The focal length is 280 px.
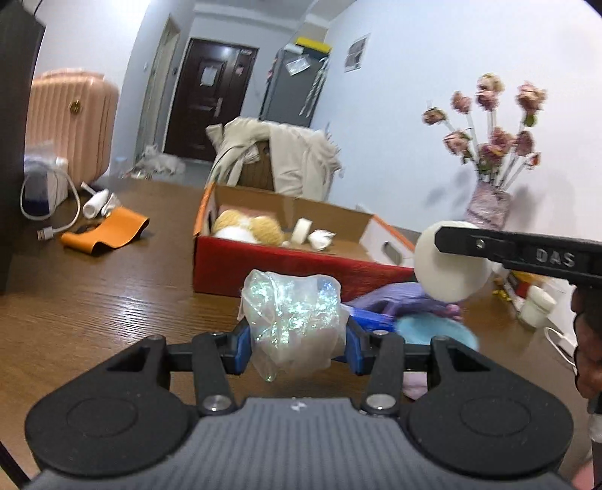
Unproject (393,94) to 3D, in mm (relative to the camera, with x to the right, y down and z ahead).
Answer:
(554, -930, 1417)

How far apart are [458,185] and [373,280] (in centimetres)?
83.2

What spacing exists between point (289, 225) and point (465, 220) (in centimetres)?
57.4

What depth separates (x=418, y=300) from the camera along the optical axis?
0.257 metres

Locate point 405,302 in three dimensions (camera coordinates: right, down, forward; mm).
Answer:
(103, 51, 259)

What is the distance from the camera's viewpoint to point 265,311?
0.132m

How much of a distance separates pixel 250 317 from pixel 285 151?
1121mm

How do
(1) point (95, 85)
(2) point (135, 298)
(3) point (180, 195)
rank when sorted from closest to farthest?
1. (2) point (135, 298)
2. (1) point (95, 85)
3. (3) point (180, 195)

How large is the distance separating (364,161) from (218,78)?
357.6cm

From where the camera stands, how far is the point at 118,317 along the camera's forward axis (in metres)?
0.226

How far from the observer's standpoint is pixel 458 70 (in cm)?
90.3

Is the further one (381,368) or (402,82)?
(402,82)

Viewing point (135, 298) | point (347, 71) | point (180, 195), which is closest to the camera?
point (135, 298)

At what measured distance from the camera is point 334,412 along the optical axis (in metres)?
0.057

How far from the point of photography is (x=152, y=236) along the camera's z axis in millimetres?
381

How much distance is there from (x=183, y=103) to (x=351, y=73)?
10.359 feet

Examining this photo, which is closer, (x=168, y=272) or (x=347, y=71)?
(x=168, y=272)

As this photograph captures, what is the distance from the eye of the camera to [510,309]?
0.502 meters

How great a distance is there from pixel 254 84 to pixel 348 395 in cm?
482.9

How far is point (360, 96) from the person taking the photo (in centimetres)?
182.9

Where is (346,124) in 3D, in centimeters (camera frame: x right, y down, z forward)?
(36.2, -98.5, 201.3)

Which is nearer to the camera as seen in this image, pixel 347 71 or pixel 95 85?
pixel 95 85

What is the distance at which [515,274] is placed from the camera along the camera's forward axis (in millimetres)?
542
